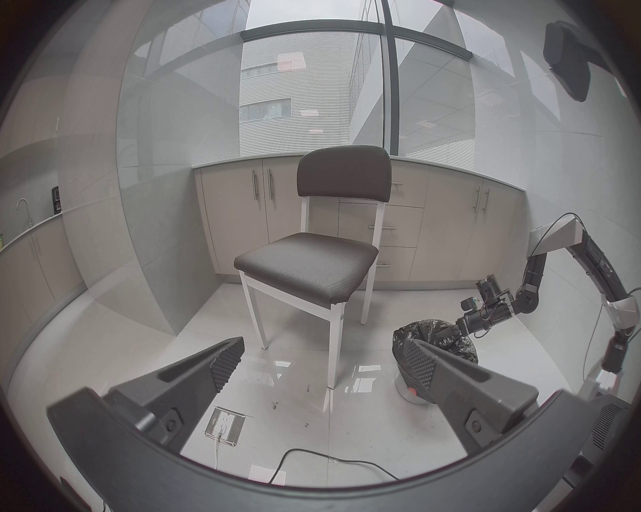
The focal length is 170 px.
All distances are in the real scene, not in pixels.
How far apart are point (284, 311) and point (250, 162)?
2.612 ft

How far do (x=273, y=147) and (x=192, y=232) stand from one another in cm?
87.6

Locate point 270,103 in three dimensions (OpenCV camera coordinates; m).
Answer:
(-0.384, -1.181, 1.030)

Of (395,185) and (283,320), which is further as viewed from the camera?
(283,320)

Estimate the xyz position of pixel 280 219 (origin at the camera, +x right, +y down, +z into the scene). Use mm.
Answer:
(-208, -193, 877)

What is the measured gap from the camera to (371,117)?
1.041 m

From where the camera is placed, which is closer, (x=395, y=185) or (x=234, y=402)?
(x=234, y=402)

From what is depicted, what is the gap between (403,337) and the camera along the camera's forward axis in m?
0.488

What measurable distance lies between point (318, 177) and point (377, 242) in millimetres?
349

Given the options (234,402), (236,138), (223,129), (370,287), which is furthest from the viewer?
(236,138)

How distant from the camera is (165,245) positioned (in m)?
0.628

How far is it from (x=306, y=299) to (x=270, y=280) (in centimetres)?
10.7

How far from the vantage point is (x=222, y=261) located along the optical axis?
3.275 ft

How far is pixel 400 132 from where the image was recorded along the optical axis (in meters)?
1.015

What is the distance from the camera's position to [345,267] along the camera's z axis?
44.8cm

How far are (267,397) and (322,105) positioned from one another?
1718 mm

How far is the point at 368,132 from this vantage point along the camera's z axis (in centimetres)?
110.0

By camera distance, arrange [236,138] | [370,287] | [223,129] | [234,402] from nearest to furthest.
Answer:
[234,402] → [370,287] → [223,129] → [236,138]

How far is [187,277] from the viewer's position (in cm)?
78.4

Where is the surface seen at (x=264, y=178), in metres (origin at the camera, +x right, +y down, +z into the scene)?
(-0.275, -0.382, 0.784)

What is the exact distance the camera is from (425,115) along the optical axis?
0.934 metres

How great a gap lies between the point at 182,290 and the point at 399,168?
4.085ft

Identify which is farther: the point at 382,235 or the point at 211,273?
the point at 211,273
